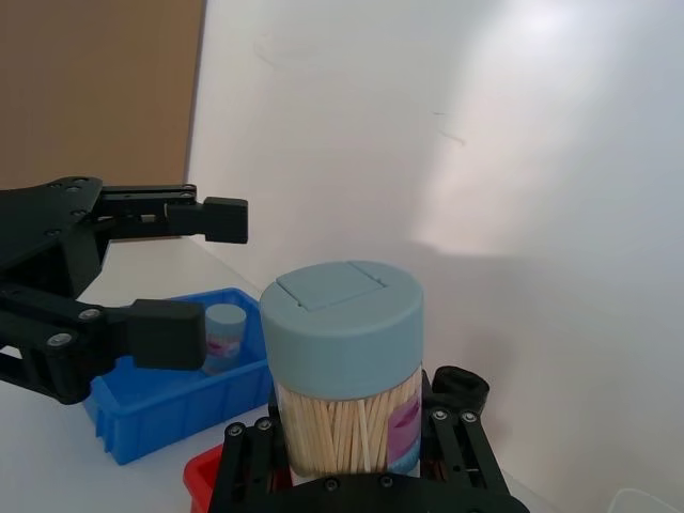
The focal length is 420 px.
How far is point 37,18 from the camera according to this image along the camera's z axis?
2.028 feet

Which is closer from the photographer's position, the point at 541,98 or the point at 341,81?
the point at 541,98

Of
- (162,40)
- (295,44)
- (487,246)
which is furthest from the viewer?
(162,40)

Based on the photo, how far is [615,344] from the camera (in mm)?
406

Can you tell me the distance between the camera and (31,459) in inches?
14.96

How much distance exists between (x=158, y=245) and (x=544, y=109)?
2.449ft

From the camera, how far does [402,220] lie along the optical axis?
22.00 inches

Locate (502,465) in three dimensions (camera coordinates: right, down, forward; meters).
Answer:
(0.196, 0.250, 0.501)

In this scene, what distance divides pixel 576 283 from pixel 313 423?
15.63 inches

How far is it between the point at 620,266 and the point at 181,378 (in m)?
0.500

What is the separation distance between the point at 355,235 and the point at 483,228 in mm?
194

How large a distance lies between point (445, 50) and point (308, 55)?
23.4 cm

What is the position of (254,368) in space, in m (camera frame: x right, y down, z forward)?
(-0.093, 0.122, 0.460)

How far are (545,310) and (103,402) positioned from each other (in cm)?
44.2

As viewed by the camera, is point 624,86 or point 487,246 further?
point 487,246

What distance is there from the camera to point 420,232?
54.2 centimetres

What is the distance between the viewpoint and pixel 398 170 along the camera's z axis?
21.84 inches

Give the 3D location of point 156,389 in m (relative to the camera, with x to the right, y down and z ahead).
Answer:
(-0.216, 0.157, 0.495)

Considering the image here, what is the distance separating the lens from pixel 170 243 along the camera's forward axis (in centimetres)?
89.5

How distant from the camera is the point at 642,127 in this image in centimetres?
37.3

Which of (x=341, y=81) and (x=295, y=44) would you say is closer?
(x=341, y=81)

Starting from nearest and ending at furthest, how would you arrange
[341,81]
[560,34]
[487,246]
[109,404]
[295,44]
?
1. [109,404]
2. [560,34]
3. [487,246]
4. [341,81]
5. [295,44]

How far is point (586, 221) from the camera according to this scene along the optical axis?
1.352ft
